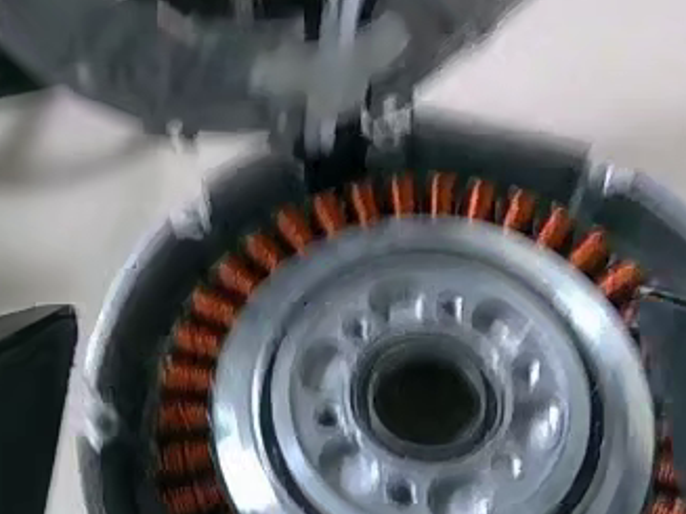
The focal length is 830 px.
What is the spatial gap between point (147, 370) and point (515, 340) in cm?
5.2

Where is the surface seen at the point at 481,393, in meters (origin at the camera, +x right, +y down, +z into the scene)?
(0.018, 0.019, 0.116)

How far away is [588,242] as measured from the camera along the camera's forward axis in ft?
0.417

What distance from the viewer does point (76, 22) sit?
103 millimetres

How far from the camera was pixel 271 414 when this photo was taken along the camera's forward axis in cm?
11.5

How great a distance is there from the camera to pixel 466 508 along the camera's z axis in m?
0.109

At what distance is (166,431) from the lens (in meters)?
0.116

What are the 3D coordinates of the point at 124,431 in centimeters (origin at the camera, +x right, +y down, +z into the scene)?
(-3.0, 2.4, 11.3)

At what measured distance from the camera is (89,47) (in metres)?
0.106

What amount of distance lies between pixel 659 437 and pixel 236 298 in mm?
61

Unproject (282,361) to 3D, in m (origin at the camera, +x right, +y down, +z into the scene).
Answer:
(-0.009, 0.015, 0.118)

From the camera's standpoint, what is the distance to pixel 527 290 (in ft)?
0.404

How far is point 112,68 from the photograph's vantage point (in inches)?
4.29

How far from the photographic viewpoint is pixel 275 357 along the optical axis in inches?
4.68

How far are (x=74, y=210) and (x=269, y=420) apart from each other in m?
0.076

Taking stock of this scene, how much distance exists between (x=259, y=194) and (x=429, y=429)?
44 mm

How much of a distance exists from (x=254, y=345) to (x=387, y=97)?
0.138 ft
